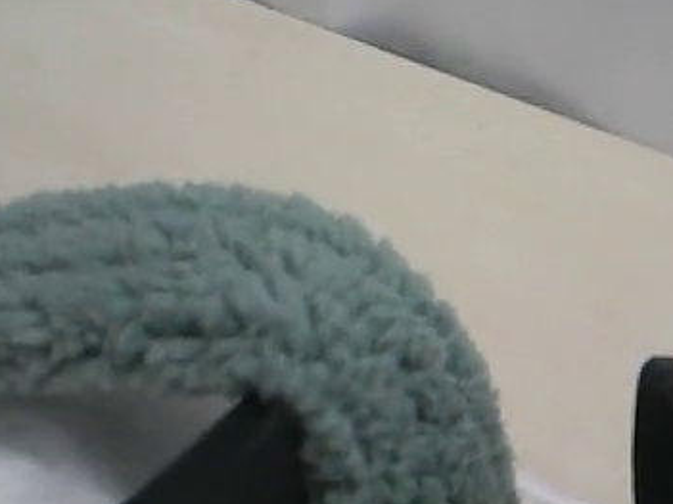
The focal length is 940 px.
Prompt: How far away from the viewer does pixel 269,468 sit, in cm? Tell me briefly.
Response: The z-distance from the camera to pixel 269,468 is 9.7 centimetres.

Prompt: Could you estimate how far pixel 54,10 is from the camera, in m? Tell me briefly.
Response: Along the camera's viewing axis, pixel 54,10 is 0.496 metres out.

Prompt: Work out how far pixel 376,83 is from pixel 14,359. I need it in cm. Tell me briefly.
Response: Taking depth into account, pixel 376,83 and pixel 14,359 are 38.3 centimetres apart.

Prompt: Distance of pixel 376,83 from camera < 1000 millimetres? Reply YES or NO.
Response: YES.

